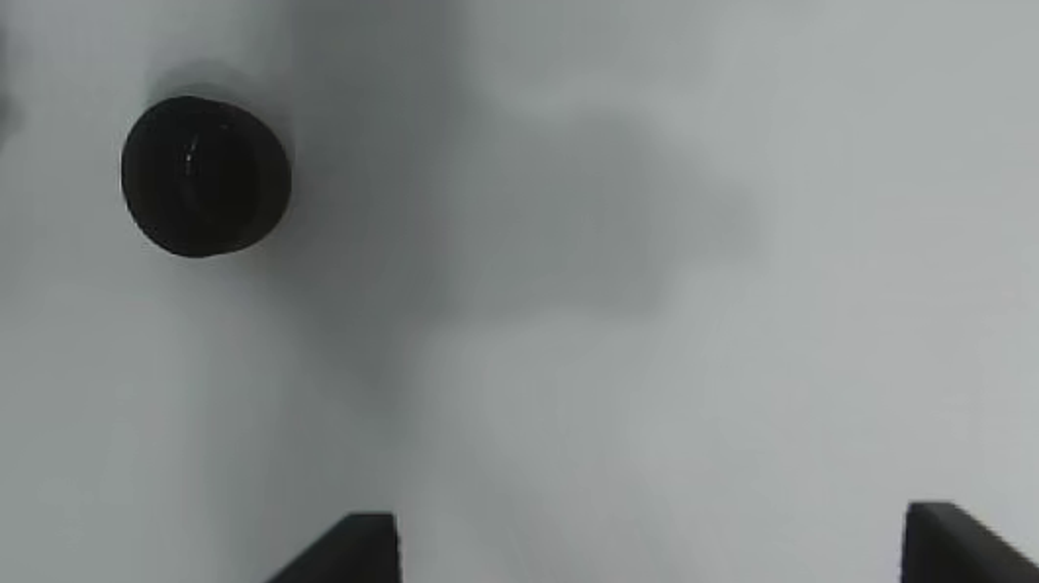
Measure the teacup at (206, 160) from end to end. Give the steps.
Real size ≈ 5.0 cm
Edge pixels: (206, 98), (206, 257)
Size in the image = 257 - 98 = 159 px
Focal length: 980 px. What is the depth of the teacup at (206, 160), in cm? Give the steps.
Distance from the camera = focal length × real size / size in the image = 980 × 5.0 / 159 = 30.8 cm
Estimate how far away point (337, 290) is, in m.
0.34
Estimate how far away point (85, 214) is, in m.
0.35
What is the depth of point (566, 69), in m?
0.32
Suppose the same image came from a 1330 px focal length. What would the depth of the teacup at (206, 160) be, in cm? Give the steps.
Distance from the camera = focal length × real size / size in the image = 1330 × 5.0 / 159 = 41.8 cm
